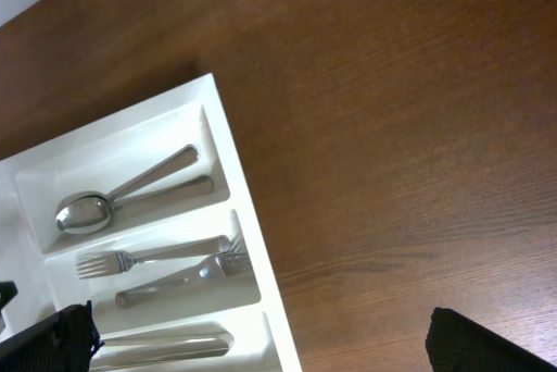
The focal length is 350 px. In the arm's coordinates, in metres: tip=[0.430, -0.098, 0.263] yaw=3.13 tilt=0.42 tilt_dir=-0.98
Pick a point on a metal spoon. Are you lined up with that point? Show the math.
Metal spoon: at (86, 208)
Going straight down, the gripper lands at: (326, 207)
Offset right in the image: about -0.271 m
Offset up in the image: about -0.008 m
Image right, in the arm's axes = (cos(yaw), sin(yaw)) = (cos(3.13), sin(3.13)) = (-1.000, 0.012)
Image up, in the arm's axes = (-sin(yaw), cos(yaw)) = (-0.012, -1.000)
Move = offset right * image right + offset up * image up = -0.271 * (-1.000, 0.012) + (-0.008) * (-0.012, -1.000) = (0.271, 0.005) m
Goal = tip + move = (0.430, -0.098) + (0.271, 0.005) = (0.701, -0.093) m
Length of the move = sqrt(0.271^2 + 0.005^2) = 0.271 m
Lined up (within 0.02 m)? 0.271 >= 0.02, so no
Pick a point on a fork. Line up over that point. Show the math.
Fork: at (111, 262)
Going straight down, the gripper lands at: (326, 207)
Offset right in the image: about -0.249 m
Offset up in the image: about -0.074 m
Image right, in the arm's axes = (cos(yaw), sin(yaw)) = (cos(3.13), sin(3.13)) = (-1.000, 0.012)
Image up, in the arm's axes = (-sin(yaw), cos(yaw)) = (-0.012, -1.000)
Move = offset right * image right + offset up * image up = -0.249 * (-1.000, 0.012) + (-0.074) * (-0.012, -1.000) = (0.250, 0.071) m
Goal = tip + move = (0.430, -0.098) + (0.250, 0.071) = (0.680, -0.027) m
Length of the move = sqrt(0.250^2 + 0.071^2) = 0.260 m
Lined up before the move (within 0.02 m)? 0.260 >= 0.02, so no
